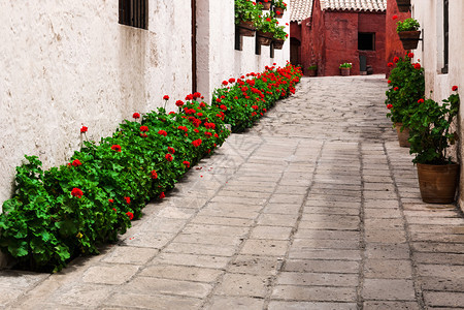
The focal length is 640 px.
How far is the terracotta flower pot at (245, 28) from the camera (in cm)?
1232.0
